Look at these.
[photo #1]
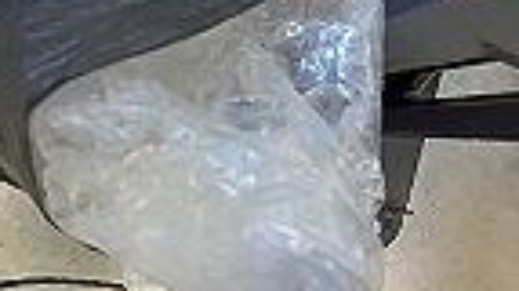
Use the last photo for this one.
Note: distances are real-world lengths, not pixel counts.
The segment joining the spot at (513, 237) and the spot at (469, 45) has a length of 1321 mm.
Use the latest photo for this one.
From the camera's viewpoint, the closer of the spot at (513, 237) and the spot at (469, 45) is the spot at (469, 45).
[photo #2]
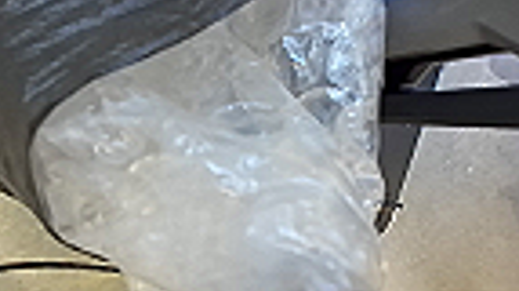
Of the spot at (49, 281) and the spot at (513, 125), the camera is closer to the spot at (513, 125).
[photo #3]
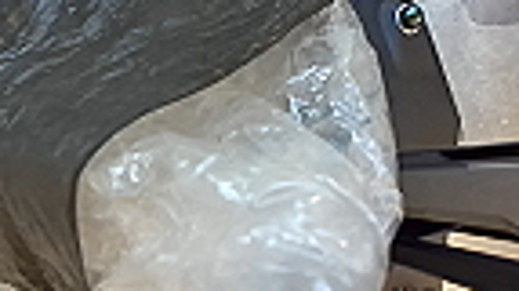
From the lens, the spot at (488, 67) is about 1102 mm away.
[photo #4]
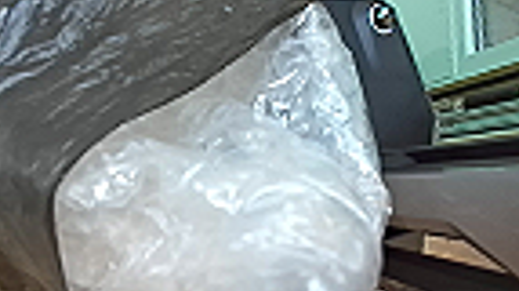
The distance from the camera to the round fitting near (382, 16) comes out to 617 mm.
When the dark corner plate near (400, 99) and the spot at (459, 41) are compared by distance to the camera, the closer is the dark corner plate near (400, 99).
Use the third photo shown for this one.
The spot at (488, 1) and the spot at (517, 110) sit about 376 mm from each other.
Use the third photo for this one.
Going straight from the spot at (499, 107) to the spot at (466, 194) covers 1152 mm.
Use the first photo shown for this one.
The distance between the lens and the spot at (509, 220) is 1155 mm.
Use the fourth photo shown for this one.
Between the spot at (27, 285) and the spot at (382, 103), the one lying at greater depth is the spot at (382, 103).
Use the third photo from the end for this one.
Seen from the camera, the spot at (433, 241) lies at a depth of 1052 mm.
